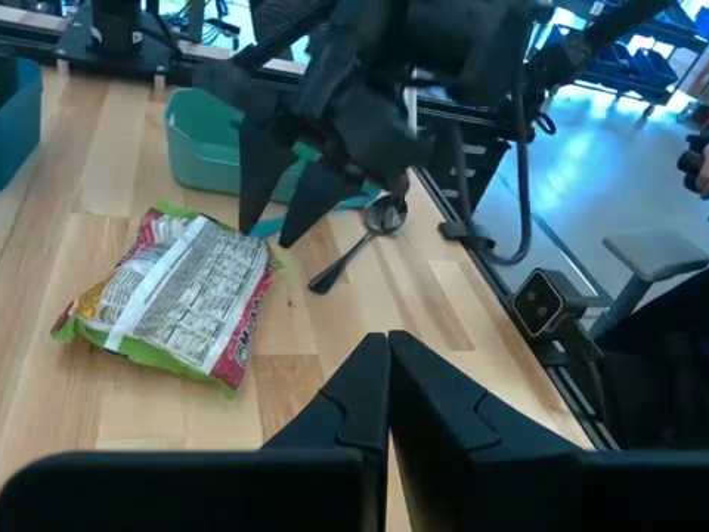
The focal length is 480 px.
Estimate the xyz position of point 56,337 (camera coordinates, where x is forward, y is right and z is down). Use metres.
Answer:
(0.272, -0.172, 0.041)

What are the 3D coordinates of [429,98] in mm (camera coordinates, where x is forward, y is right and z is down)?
(764, 119, -267)

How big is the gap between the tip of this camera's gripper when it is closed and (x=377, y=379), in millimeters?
30

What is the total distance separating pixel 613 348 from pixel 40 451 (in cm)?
85.0

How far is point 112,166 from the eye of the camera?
443 millimetres

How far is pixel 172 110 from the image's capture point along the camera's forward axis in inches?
17.56

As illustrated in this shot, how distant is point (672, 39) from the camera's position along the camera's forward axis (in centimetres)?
410.6

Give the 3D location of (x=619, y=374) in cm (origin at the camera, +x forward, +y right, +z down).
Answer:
(68.9, 38.3, 15.7)

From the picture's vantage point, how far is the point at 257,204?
0.340 metres

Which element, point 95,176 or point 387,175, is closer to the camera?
point 387,175

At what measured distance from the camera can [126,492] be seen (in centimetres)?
3.5

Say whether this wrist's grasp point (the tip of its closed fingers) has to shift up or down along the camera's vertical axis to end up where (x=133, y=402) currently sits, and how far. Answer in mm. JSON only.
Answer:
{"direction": "down", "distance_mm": 58}

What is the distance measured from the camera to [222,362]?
0.281 meters

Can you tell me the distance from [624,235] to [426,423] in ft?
2.879

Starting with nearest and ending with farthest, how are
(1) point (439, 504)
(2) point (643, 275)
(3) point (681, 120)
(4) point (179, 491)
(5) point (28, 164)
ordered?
(4) point (179, 491) < (1) point (439, 504) < (5) point (28, 164) < (2) point (643, 275) < (3) point (681, 120)

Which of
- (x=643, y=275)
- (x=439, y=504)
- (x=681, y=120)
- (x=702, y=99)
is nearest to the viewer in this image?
(x=439, y=504)

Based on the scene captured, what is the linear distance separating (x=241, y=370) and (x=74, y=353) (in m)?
0.101

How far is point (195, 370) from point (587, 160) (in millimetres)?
3591

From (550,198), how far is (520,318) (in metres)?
2.482

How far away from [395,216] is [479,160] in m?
0.387

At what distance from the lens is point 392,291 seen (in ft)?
1.349

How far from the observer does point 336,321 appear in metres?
0.366

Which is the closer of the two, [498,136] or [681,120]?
[498,136]

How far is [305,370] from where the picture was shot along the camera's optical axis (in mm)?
322

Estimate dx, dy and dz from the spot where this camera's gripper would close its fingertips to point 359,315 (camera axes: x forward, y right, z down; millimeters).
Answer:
(268, -5, 19)

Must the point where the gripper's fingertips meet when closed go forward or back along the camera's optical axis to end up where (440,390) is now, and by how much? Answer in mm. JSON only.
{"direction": "back", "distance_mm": 34}

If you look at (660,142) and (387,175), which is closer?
(387,175)
